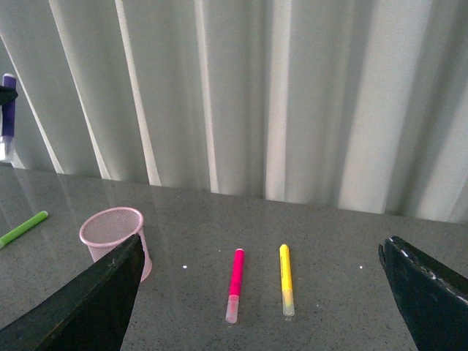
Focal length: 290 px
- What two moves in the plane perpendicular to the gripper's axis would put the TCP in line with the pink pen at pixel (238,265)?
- left: 2 millimetres / down: 289 millimetres
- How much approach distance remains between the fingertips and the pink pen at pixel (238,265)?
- about 265 millimetres
